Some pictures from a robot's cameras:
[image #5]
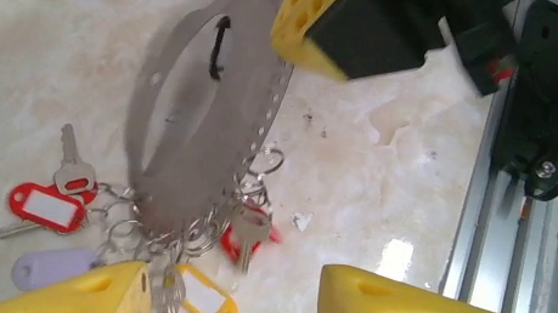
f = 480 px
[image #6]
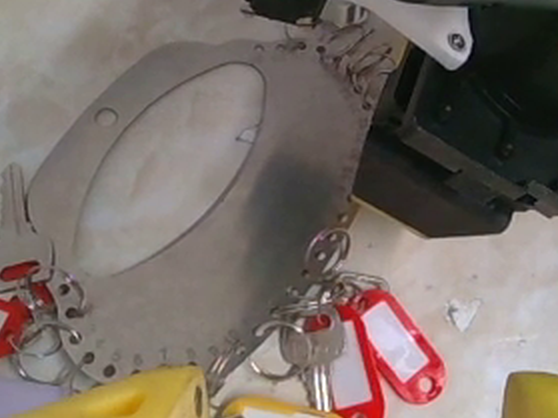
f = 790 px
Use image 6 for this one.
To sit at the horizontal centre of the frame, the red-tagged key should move left.
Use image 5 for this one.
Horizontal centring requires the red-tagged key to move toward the right.
